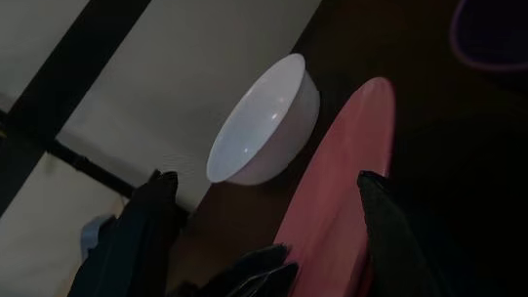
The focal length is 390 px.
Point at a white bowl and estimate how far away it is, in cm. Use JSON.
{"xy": [278, 94], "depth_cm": 42.9}
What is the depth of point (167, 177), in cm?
10.4
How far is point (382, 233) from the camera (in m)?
0.09
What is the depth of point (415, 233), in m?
0.08
